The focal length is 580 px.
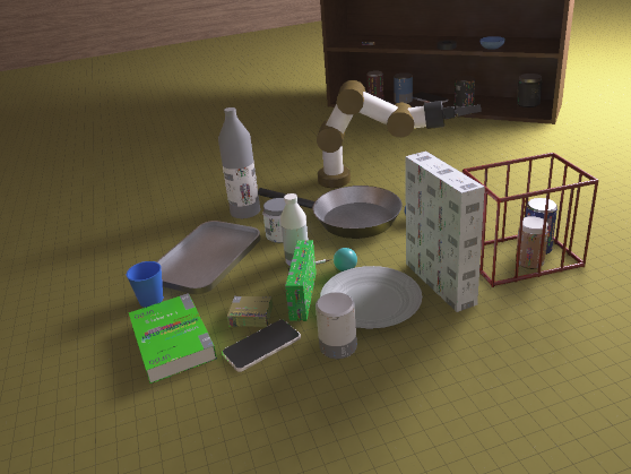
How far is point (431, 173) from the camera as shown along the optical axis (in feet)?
3.86

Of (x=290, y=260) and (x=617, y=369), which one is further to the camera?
(x=290, y=260)

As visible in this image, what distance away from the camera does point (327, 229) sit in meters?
1.55

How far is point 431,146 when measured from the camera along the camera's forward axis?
1.99 m

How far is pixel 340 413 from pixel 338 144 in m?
0.88

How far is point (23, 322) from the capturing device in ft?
4.34

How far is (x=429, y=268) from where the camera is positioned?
1301mm

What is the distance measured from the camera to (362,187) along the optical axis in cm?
167.4

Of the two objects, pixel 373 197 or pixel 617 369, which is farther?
pixel 373 197

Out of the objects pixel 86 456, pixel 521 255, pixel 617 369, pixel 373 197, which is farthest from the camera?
pixel 373 197

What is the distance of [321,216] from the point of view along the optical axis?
1.60 metres

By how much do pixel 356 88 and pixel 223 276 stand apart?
64.9 cm

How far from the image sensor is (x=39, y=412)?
1.09 m

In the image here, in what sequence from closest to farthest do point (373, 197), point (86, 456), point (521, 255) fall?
point (86, 456)
point (521, 255)
point (373, 197)

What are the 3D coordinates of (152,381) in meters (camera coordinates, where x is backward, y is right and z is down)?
(-1.133, -0.313, 0.277)

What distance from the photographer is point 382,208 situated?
5.365 feet

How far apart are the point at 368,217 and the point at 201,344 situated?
2.062ft

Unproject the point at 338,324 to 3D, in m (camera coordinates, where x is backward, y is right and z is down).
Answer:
(-1.101, 0.043, 0.161)

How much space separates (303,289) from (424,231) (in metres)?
0.29

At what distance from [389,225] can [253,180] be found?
0.40m

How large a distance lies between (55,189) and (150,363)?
3.464 ft

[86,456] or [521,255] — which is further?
[521,255]

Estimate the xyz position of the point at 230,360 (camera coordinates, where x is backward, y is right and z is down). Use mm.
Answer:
(-1158, -167, 240)
